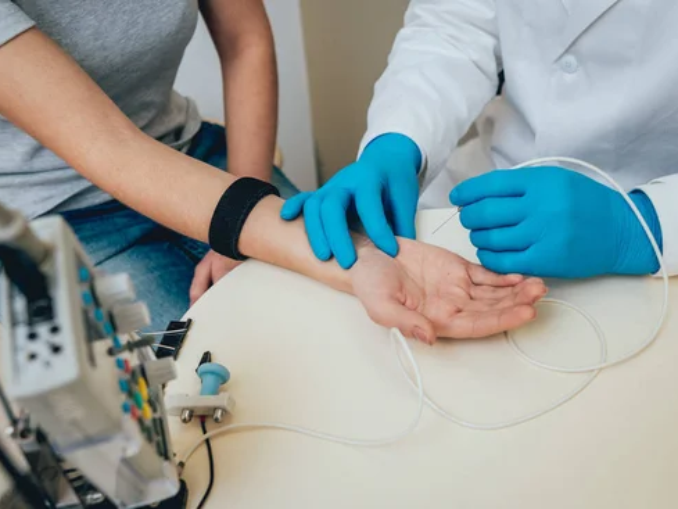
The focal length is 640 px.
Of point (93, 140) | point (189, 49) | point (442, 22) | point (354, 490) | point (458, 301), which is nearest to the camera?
point (354, 490)

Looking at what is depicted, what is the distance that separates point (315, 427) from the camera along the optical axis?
0.59 metres

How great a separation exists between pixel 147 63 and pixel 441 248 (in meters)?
0.58

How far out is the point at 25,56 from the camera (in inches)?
31.3

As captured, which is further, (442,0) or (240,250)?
(442,0)

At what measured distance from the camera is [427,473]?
550 millimetres

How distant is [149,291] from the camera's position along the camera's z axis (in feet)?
3.26

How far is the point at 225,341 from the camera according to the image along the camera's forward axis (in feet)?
2.27

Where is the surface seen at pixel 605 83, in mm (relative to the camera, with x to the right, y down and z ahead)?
(349, -224, 823)

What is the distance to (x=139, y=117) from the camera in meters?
1.08

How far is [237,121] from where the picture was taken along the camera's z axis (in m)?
1.16

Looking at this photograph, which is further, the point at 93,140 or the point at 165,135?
the point at 165,135

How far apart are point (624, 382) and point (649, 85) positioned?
0.40 metres

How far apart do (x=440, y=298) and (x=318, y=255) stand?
0.15 meters

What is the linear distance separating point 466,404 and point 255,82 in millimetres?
783

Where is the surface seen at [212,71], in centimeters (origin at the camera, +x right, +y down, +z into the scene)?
(-32, -47, 163)

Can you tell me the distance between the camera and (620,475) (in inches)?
20.9

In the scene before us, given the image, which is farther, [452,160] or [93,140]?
[452,160]

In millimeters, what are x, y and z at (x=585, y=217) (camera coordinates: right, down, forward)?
(266, -40, 676)

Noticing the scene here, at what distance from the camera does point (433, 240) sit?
0.81 meters

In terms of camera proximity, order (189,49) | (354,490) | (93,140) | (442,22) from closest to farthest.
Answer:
(354,490) < (93,140) < (442,22) < (189,49)

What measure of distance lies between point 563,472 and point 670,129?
0.52 meters

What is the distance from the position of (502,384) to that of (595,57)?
467mm
